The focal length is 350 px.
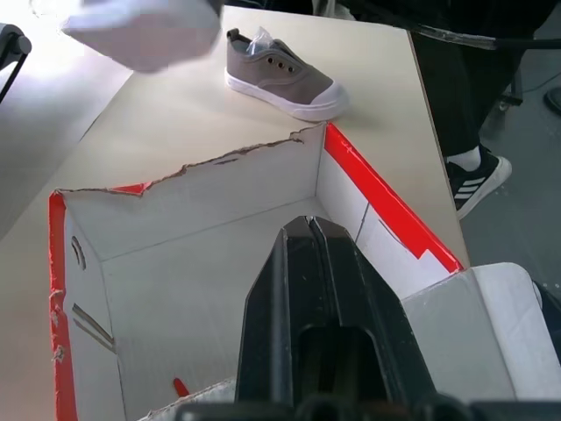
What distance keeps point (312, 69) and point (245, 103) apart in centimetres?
8.4

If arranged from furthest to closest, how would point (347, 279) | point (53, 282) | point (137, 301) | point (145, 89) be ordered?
point (145, 89) > point (137, 301) > point (53, 282) > point (347, 279)

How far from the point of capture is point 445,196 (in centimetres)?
32.0

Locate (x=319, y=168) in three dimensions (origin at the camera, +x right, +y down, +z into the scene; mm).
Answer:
(32, -35, 279)

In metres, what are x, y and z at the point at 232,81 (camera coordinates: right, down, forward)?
(-0.056, -0.156, 0.411)

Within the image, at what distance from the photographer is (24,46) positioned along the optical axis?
35.2 cm

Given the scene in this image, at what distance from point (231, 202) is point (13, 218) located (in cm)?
18.0

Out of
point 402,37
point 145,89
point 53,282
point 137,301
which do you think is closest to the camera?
point 53,282

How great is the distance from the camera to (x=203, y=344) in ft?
0.732

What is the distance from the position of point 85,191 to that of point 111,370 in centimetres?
10.5

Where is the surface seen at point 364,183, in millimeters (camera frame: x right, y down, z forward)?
(56, -19, 229)

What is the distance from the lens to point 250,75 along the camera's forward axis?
0.390 metres

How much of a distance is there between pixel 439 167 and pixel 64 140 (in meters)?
0.375

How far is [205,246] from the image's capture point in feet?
0.875

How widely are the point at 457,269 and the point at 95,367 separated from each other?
0.190 meters

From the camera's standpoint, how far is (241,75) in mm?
397

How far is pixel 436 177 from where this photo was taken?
0.335 meters

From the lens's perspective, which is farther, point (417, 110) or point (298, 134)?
point (417, 110)

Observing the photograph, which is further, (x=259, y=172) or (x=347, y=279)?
(x=259, y=172)

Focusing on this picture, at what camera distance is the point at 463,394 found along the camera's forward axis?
0.163 meters

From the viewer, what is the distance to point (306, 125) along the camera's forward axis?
0.382 meters

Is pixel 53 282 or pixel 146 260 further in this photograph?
pixel 146 260

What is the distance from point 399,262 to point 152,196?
0.534 ft
